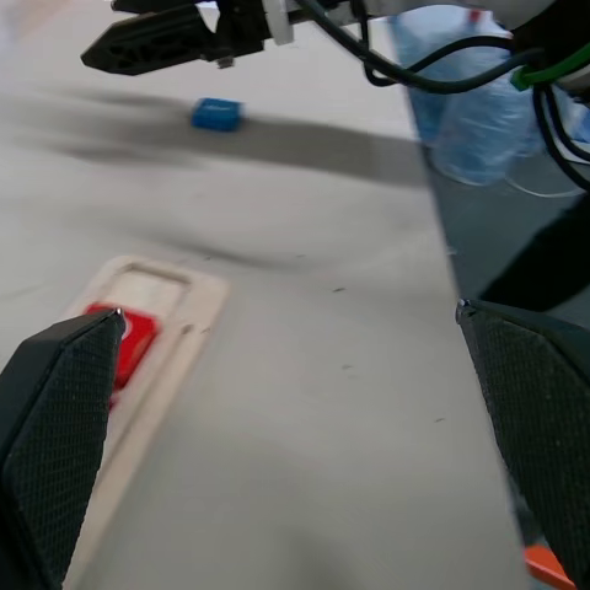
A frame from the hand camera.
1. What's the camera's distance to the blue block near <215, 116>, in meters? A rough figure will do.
0.33m
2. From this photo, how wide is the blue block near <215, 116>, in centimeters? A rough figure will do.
2cm
